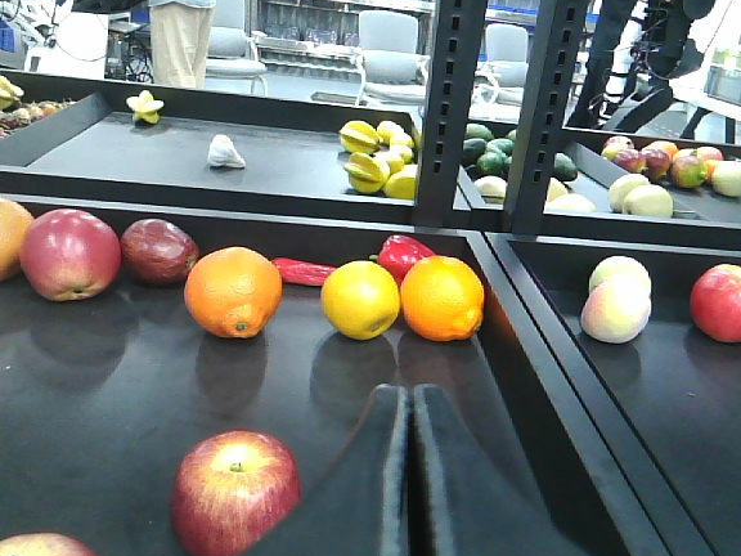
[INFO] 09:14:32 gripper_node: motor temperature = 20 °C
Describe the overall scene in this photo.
A dark gripper reaches over black trays holding various fruits and vegetables. More trays of produce sit behind a black metal frame. In the bright background there are office-style chairs, a person's legs and some equipment.
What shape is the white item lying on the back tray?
It is bulb-shaped, rounded at one end and tapering to a point at the other.
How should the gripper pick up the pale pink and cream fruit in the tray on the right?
Close on it gently around its sides, using only enough force to lift it, so it doesn't bruise if it is soft.
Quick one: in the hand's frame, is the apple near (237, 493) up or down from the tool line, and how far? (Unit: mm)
185 millimetres down
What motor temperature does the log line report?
20 °C
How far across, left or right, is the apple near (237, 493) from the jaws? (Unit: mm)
100 millimetres left
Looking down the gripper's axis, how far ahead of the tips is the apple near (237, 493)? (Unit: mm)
roughly 205 millimetres
